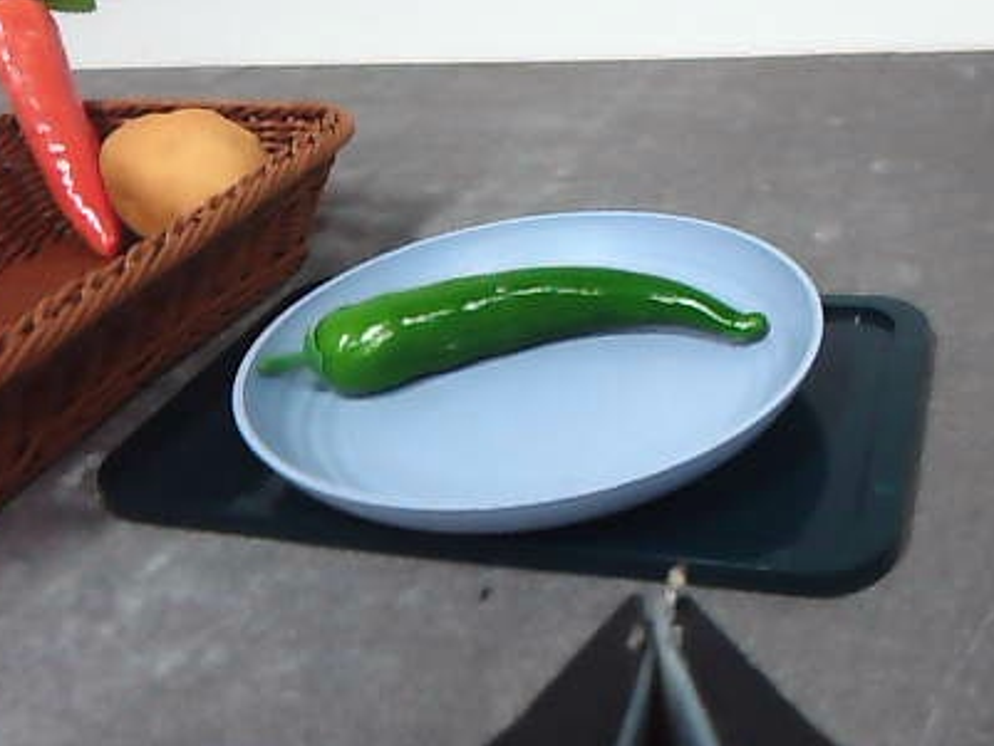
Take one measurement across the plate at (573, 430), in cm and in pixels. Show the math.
True size ≈ 19.0 cm
Edge pixels: (242, 431), (820, 315)
Size in the image = √((820 − 242)² + (431 − 315)²) = 590 px
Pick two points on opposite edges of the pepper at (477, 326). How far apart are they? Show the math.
True size ≈ 14.7 cm
Edge pixels: (301, 350), (711, 295)
Size in the image = √((711 − 301)² + (350 − 295)²) = 414 px
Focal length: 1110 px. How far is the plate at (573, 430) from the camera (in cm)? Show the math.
Distance from the camera = focal length × true size ÷ size in the image = 1110 × 19.0 ÷ 590 = 35.7 cm
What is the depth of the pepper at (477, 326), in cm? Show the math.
Distance from the camera = focal length × true size ÷ size in the image = 1110 × 14.7 ÷ 414 = 39.4 cm
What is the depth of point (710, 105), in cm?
65.6
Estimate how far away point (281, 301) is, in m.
0.482
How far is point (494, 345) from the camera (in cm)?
40.8
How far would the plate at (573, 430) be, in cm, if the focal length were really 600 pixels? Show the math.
Distance from the camera = focal length × true size ÷ size in the image = 600 × 19.0 ÷ 590 = 19.3 cm
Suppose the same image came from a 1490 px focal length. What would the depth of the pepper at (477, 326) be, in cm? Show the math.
Distance from the camera = focal length × true size ÷ size in the image = 1490 × 14.7 ÷ 414 = 52.9 cm
